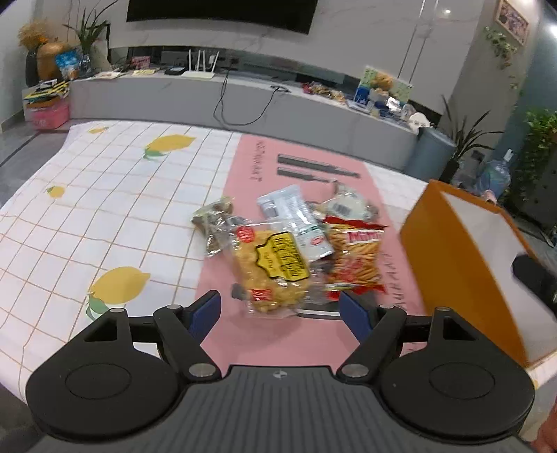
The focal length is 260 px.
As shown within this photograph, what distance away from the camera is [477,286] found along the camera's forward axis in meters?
0.215

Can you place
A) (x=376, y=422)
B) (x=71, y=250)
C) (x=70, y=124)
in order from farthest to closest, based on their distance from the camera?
(x=70, y=124) → (x=71, y=250) → (x=376, y=422)

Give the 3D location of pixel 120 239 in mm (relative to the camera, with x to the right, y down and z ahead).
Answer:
(-190, 8, 273)

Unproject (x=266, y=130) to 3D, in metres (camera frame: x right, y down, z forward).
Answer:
(-0.072, -0.607, 1.470)

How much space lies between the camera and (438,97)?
1458mm

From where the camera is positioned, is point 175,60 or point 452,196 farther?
point 175,60

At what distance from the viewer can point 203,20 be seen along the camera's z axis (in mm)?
1162

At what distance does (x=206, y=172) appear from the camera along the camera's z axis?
0.409m

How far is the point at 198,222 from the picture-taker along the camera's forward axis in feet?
1.018

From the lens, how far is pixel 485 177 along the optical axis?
174.4 cm

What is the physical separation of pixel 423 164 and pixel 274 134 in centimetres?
94.0

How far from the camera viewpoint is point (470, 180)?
1878 millimetres

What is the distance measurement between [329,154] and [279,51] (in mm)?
1240

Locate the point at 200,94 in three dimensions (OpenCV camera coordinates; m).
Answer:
(-0.452, -0.798, 1.302)

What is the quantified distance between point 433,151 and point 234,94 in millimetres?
1212

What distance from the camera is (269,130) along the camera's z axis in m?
1.470

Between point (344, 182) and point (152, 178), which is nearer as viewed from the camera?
point (152, 178)

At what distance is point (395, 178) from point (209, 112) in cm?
121.5

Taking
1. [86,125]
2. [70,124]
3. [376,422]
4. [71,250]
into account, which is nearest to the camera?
[376,422]

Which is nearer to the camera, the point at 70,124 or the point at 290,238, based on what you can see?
the point at 290,238

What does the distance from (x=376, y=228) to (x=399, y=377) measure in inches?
10.12

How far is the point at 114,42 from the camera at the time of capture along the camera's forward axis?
1170 mm

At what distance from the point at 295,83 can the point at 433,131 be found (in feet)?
3.088
